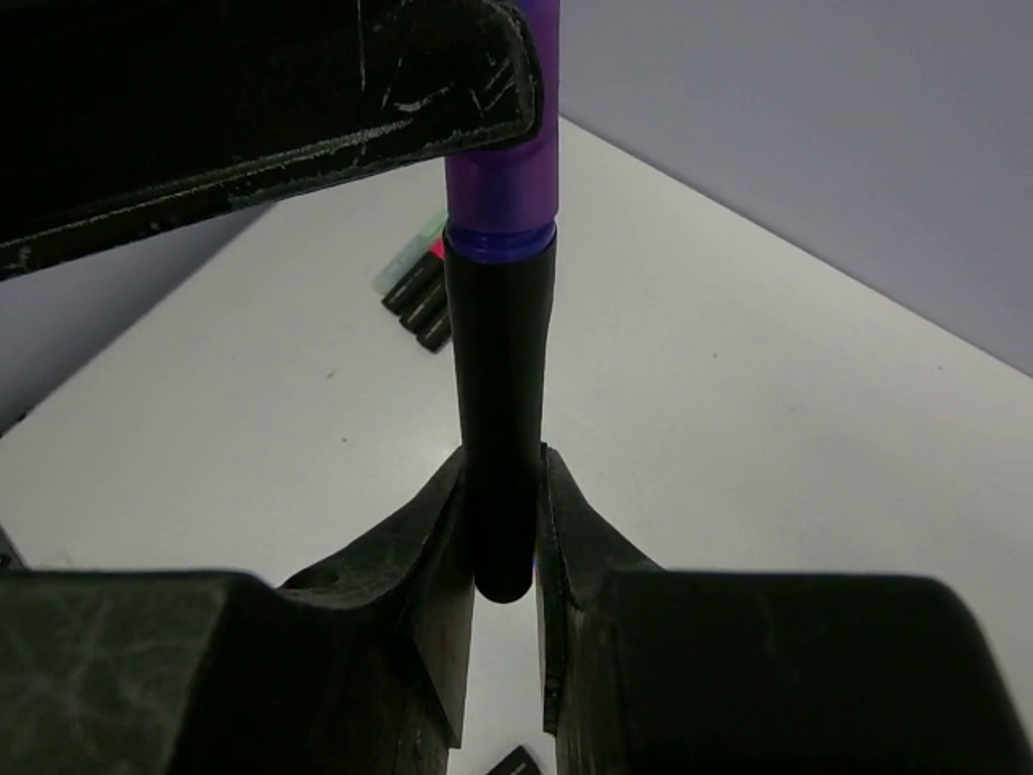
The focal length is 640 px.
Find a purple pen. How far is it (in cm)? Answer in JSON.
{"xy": [504, 192], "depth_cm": 8.5}
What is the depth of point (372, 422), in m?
0.590
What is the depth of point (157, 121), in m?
0.067
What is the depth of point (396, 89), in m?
0.069
